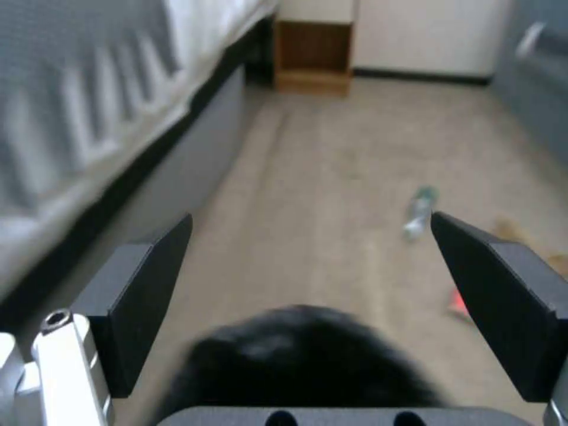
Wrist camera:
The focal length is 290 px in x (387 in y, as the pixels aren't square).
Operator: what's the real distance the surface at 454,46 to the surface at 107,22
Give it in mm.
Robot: 1823mm
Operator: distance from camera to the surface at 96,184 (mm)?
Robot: 421mm
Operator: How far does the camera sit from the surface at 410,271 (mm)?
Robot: 714mm
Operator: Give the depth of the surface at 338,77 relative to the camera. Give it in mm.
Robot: 1562mm
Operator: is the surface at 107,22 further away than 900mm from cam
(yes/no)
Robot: no
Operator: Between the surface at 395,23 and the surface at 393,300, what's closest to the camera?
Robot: the surface at 393,300
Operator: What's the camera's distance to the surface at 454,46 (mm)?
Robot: 1648mm
